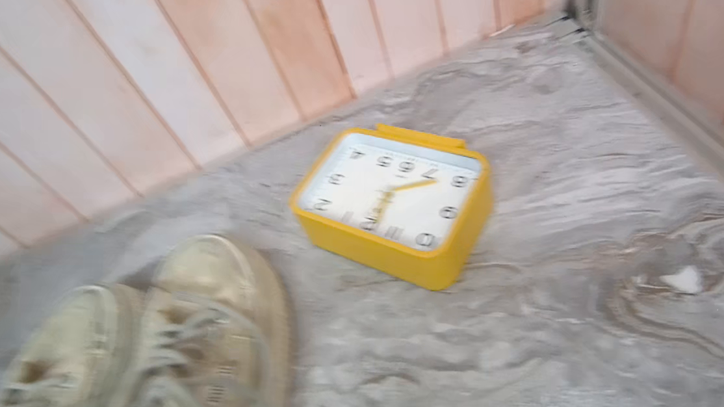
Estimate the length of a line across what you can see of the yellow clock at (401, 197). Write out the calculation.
Real span ≈ 15.6 cm
Edges: (314, 164), (483, 229)
Apparent span = √((483 - 314)² + (229 - 164)²) = 181 px
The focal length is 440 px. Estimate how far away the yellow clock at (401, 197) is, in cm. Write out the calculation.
Distance from the camera = focal length · real span / apparent span = 440 · 15.6 / 181 = 37.9 cm
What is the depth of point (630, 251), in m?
0.315
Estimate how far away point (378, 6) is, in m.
0.443
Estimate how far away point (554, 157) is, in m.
0.384
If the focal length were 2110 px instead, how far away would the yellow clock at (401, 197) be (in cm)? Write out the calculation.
Distance from the camera = focal length · real span / apparent span = 2110 · 15.6 / 181 = 181.9 cm
